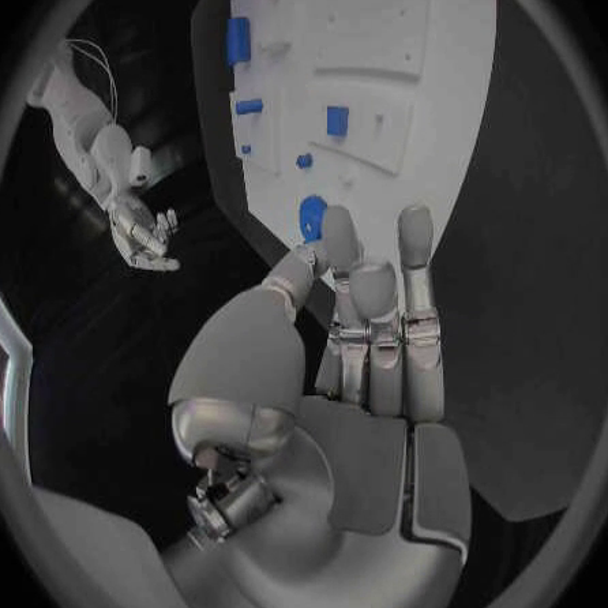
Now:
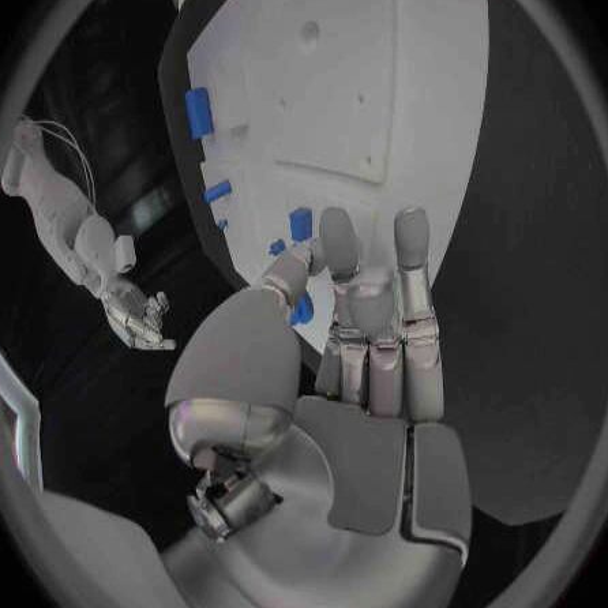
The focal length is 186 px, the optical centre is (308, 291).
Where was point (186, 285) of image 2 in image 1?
[192, 241]
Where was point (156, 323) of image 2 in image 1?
[162, 238]
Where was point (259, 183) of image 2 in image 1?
[294, 97]
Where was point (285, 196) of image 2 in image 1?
[321, 103]
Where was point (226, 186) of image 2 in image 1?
[258, 103]
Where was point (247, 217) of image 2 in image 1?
[274, 137]
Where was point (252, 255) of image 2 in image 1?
[272, 183]
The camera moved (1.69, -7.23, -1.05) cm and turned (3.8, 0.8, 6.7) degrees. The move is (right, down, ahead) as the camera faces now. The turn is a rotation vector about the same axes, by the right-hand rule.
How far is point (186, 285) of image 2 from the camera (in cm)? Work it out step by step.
Match in image 1: (192, 241)
Lens distortion: too large to triangulate
Depth ≈ 112.1 cm
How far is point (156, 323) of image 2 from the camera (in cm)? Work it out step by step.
Match in image 1: (162, 238)
Lens distortion: too large to triangulate
Depth ≈ 26.3 cm
